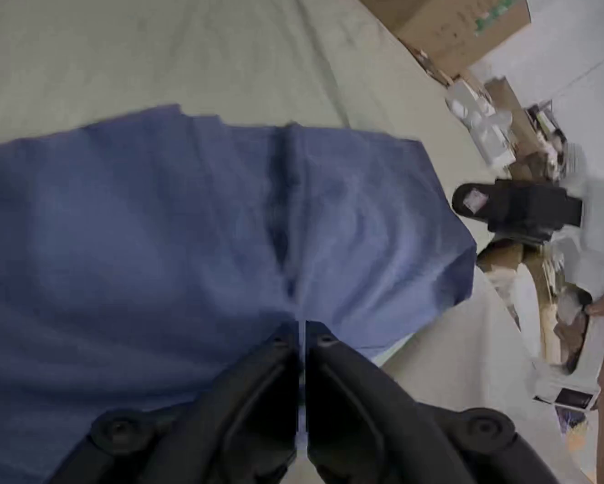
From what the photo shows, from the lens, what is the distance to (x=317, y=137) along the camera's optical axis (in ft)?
0.598

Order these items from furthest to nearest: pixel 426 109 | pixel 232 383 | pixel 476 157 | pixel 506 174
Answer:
1. pixel 506 174
2. pixel 476 157
3. pixel 426 109
4. pixel 232 383

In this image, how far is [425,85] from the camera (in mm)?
485

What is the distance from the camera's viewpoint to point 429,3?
44.6 cm

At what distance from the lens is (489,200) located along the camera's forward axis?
195mm

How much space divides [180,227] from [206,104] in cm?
9.4

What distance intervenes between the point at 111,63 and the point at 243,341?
0.197 meters

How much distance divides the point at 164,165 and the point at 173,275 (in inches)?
2.18

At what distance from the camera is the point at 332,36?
299 mm

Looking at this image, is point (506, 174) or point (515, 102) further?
point (515, 102)

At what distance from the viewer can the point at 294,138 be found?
0.166 m

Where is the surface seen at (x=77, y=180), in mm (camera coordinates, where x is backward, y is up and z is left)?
(-92, 26, 109)

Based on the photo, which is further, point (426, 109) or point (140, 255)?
point (426, 109)

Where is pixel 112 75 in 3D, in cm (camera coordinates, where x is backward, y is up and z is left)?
(-11.6, 10.6, 12.7)

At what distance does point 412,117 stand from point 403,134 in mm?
82

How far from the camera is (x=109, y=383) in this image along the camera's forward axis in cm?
8.2

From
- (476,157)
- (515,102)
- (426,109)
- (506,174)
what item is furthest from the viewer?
(515,102)

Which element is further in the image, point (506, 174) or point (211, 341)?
point (506, 174)

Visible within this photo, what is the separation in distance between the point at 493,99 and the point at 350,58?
1456 mm

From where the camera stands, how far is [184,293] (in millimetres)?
105

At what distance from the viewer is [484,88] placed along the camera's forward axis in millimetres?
1078

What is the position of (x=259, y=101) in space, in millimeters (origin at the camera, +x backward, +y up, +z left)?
(-176, 106, 33)

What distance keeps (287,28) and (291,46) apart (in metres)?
0.048
